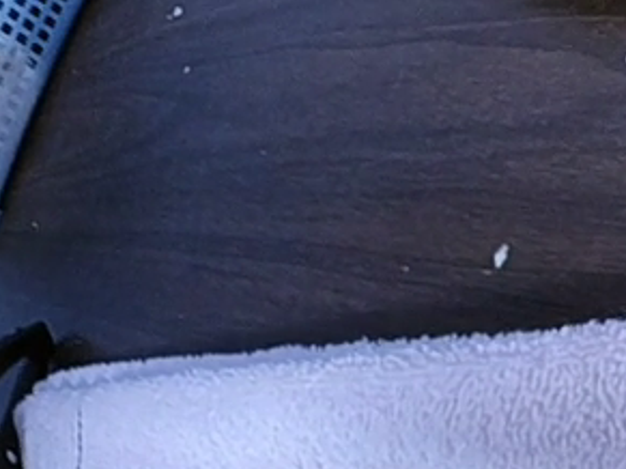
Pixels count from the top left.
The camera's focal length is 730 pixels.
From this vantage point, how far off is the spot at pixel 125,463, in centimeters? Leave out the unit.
22.4
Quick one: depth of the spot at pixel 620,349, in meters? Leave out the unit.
0.123
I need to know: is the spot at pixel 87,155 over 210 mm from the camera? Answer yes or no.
yes
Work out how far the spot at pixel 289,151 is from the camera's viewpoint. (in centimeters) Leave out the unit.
23.1
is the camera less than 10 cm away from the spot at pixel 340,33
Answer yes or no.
no
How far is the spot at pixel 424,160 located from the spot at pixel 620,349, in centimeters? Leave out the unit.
7.8
